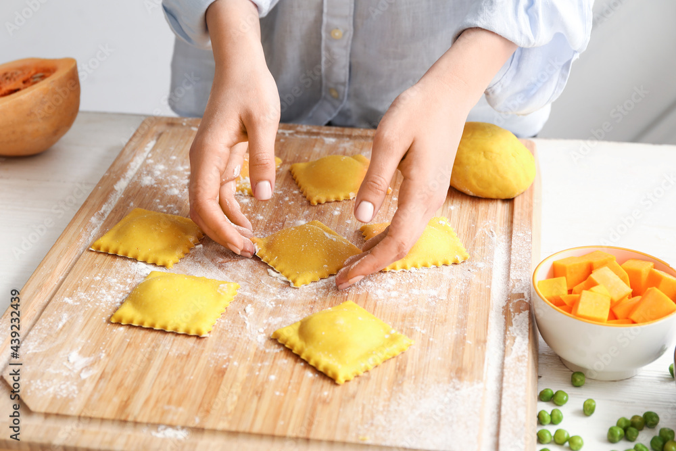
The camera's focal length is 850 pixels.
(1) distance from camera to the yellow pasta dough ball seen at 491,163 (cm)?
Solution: Around 67.5 cm.
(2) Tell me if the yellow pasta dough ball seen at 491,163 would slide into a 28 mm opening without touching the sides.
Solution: No.
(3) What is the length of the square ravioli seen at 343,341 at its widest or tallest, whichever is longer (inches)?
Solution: close to 3.5 in
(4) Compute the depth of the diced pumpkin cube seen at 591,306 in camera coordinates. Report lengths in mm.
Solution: The diced pumpkin cube seen at 591,306 sits about 532 mm away.
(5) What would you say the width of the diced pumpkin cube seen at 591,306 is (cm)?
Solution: About 2.3 cm.
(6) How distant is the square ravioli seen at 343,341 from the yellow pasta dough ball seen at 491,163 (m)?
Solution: ~0.214 m
